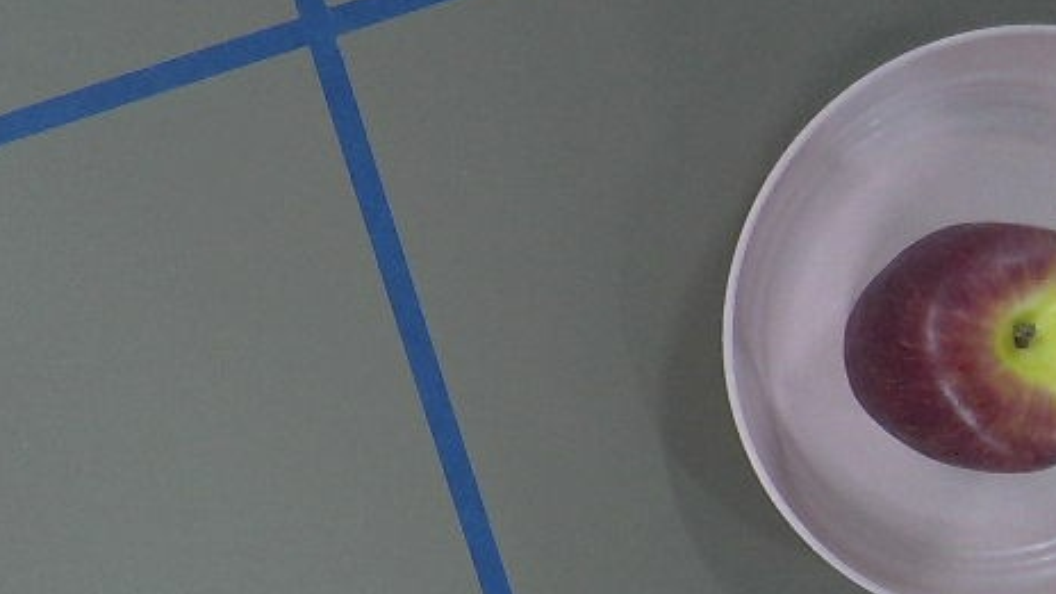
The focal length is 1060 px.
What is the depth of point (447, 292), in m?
0.377
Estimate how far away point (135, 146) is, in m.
0.376
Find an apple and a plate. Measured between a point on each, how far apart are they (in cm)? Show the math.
Apple: pixel (991, 344), depth ~ 30.4 cm
Plate: pixel (795, 299), depth ~ 36.5 cm
Offset in the image plane ~ 3.8 cm
Depth offset = 36.5 - 30.4 = 6.1 cm
Total distance = sqrt(offset in the image plane**2 + depth offset**2) = sqrt(3.8**2 + 6.1**2) = 7.2 cm
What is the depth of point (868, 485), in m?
0.369
